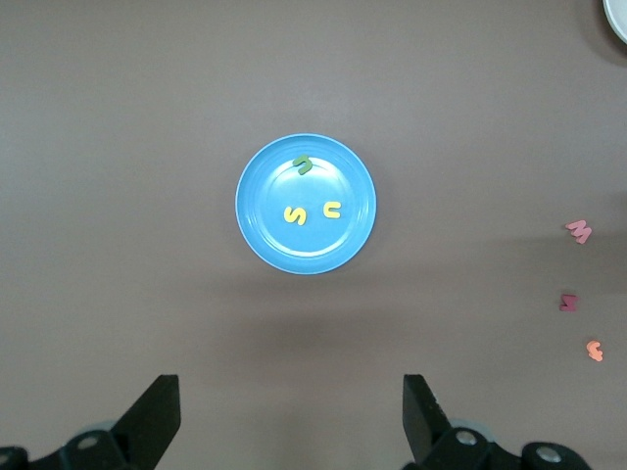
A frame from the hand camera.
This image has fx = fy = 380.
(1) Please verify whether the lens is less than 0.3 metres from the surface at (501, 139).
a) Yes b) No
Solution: b)
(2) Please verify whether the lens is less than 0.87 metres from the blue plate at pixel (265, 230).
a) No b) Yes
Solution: b)
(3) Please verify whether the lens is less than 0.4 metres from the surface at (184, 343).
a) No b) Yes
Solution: a)
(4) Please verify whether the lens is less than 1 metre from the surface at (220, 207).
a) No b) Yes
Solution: b)
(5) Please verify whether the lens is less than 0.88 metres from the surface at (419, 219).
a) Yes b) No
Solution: a)
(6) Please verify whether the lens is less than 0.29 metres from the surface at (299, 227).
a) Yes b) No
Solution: b)
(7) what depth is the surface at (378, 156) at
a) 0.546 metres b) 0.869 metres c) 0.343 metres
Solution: a)
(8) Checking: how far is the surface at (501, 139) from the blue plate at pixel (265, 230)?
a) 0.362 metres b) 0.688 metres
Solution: a)
